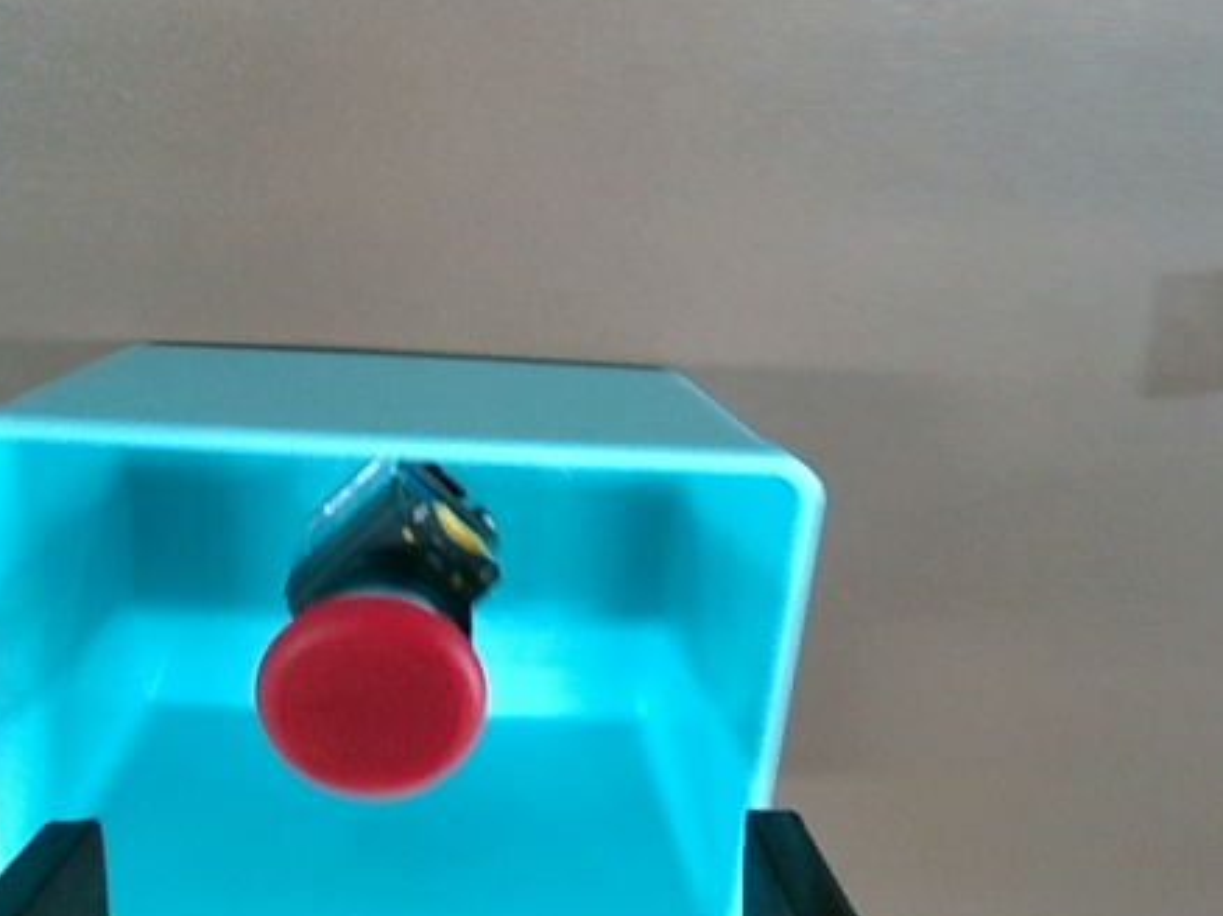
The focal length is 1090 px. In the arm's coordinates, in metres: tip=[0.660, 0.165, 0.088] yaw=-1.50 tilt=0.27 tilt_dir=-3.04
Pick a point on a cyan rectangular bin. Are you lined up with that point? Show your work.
Cyan rectangular bin: at (121, 512)
Where the gripper would land: (437, 769)
Error right in the picture ≈ -0.075 m
Error up in the picture ≈ 0.014 m
Picture right, in the arm's axes = (cos(yaw), sin(yaw)) = (cos(-1.50), sin(-1.50)) = (0.071, -0.997)
Picture up, in the arm's axes = (-sin(yaw), cos(yaw)) = (0.997, 0.071)
Move = error right · picture right + error up · picture up = -0.075 · (0.071, -0.997) + 0.014 · (0.997, 0.071) = (0.009, 0.076) m
Target = tip + move = (0.660, 0.165) + (0.009, 0.076) = (0.669, 0.241) m
Distance to move = √(0.009² + 0.076²) = 0.077 m
Lined up (within 0.02 m)? 0.077 ≥ 0.02, so no
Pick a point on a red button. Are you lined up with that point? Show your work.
Red button: at (369, 685)
Where the gripper would land: (437, 769)
Error right in the picture ≈ -0.011 m
Error up in the picture ≈ 0.017 m
Picture right, in the arm's axes = (cos(yaw), sin(yaw)) = (cos(-1.50), sin(-1.50)) = (0.071, -0.997)
Picture up, in the arm's axes = (-sin(yaw), cos(yaw)) = (0.997, 0.071)
Move = error right · picture right + error up · picture up = -0.011 · (0.071, -0.997) + 0.017 · (0.997, 0.071) = (0.016, 0.012) m
Target = tip + move = (0.660, 0.165) + (0.016, 0.012) = (0.676, 0.177) m
Distance to move = √(0.016² + 0.012²) = 0.02000 m
Lined up (within 0.02 m)? 0.02000 ≥ 0.02, so no
